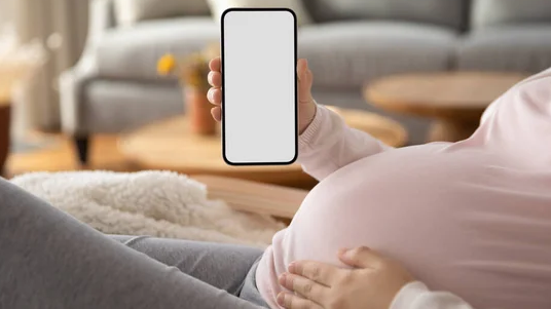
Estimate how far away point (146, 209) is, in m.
1.06
